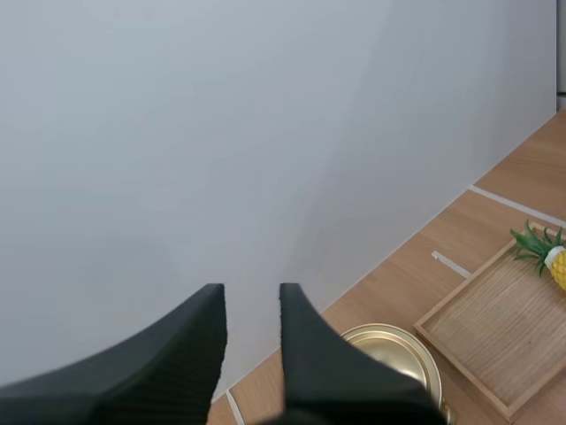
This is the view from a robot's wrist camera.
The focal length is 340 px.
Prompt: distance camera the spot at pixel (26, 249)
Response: around 37.3 centimeters

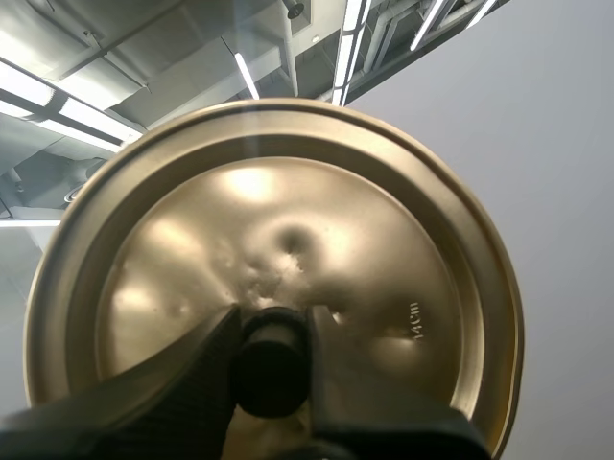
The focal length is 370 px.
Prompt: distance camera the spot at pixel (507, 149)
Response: around 47.2 centimeters

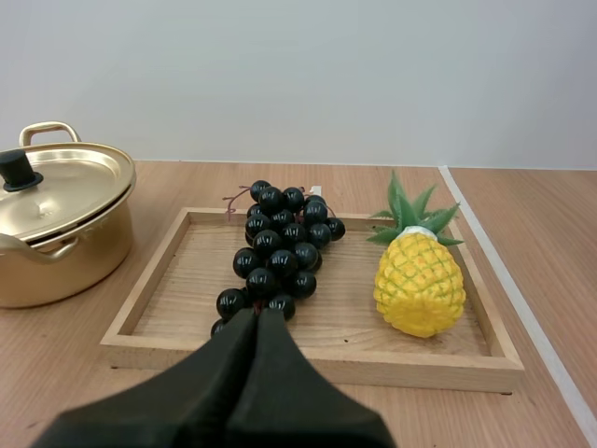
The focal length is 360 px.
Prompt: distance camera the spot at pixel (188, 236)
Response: around 34.1 centimeters

